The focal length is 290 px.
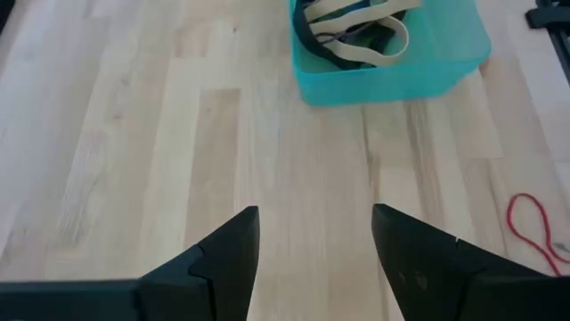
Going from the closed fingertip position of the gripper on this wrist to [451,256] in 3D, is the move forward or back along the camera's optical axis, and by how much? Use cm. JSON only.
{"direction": "back", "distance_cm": 4.5}

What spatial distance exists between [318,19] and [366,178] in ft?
0.621

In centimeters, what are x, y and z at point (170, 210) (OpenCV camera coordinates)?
(-11.9, 4.8, 29.4)

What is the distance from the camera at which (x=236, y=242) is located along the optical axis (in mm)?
75

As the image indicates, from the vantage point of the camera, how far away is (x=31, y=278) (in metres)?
0.278

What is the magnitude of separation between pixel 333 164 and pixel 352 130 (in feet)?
0.146

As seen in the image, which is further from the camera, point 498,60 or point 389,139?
point 498,60

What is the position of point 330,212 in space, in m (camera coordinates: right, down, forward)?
(0.043, 0.048, 0.284)

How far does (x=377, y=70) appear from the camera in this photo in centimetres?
26.6

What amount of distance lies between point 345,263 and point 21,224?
0.334 metres

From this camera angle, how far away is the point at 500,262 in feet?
0.203

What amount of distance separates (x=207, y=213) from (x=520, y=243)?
0.297 metres

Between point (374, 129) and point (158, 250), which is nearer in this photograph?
point (158, 250)

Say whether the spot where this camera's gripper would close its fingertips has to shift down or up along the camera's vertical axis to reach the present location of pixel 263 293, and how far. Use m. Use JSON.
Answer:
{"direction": "down", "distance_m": 0.099}

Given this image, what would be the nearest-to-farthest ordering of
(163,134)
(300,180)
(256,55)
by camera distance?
(300,180), (163,134), (256,55)

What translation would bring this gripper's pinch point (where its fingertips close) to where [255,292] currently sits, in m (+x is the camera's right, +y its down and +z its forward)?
(-0.039, 0.099, 0.152)

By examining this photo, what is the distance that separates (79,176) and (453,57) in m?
0.434

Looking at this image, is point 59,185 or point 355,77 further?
point 59,185

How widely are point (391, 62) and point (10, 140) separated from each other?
1.466 feet

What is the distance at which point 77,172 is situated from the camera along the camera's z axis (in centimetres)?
31.6

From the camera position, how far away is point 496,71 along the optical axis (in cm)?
32.9

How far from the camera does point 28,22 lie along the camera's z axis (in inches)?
15.86

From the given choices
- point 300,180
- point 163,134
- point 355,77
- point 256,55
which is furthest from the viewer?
point 256,55

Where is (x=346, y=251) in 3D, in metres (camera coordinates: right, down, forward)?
(0.055, 0.082, 0.270)

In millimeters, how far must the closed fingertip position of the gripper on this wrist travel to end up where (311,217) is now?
177

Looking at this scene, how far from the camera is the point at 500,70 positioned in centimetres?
32.9

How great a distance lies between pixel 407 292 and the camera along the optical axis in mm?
81
